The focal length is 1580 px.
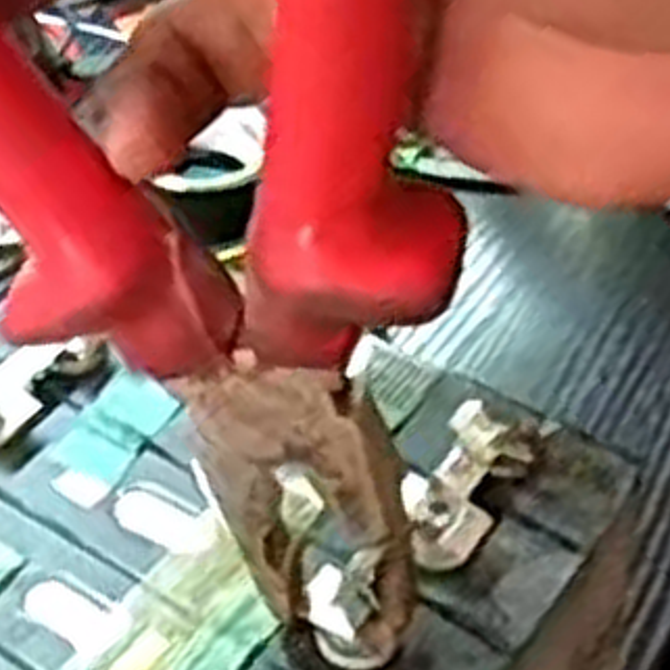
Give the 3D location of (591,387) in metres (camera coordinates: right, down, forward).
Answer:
(0.076, 0.015, 0.489)

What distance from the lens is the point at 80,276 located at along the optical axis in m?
0.254

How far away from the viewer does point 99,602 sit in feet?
1.022

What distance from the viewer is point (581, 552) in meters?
0.319

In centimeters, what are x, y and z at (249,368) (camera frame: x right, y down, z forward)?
(-1.4, 0.5, 26.4)

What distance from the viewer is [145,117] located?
25.0 cm

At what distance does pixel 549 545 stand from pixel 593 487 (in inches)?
0.77

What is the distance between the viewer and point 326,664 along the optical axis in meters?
0.303

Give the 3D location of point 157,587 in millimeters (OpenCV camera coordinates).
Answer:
(-35, 49, 314)

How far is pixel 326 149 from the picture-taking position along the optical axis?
0.233 m

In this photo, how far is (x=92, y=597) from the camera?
1.025ft

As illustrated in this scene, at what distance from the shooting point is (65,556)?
31.9 cm

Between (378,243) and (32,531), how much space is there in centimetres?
12.1

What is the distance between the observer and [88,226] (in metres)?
0.250
